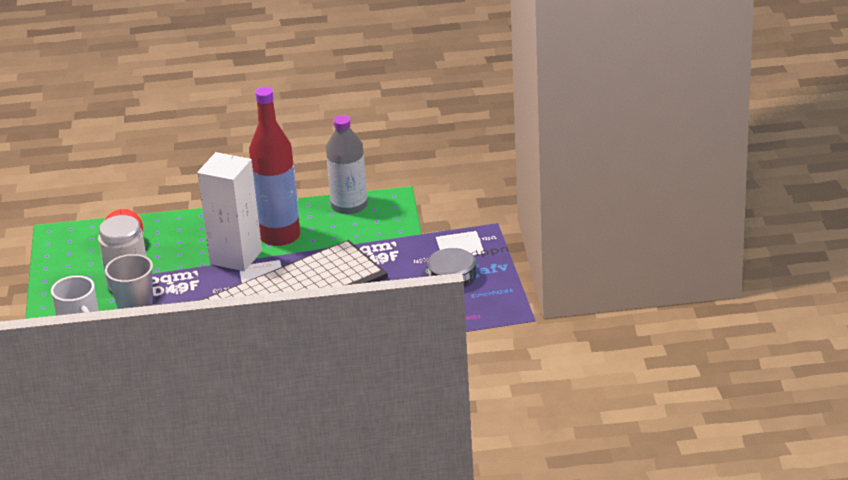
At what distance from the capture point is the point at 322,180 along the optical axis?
544.1 centimetres

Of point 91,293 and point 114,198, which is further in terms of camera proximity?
point 114,198

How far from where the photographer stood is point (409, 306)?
3028 millimetres

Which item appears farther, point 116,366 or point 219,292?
point 219,292

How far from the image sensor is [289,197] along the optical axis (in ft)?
12.145

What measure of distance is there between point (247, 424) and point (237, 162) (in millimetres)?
651

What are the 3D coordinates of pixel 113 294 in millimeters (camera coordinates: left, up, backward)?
(532, -93, -3557)

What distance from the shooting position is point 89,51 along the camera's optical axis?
609.1 centimetres

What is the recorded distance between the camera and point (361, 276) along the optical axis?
3627 millimetres

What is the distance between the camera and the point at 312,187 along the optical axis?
5416 mm

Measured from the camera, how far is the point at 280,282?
3.623 m

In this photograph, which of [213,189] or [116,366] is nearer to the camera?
[116,366]

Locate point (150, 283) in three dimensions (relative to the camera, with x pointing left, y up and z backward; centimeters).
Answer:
(46.8, -7.4, -355.2)

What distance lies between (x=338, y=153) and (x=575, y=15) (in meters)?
0.901

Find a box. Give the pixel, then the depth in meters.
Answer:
(230,211), 3.618 meters

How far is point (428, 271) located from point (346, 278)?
144 millimetres

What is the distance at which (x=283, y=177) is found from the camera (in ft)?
12.047

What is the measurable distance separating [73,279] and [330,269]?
449 mm
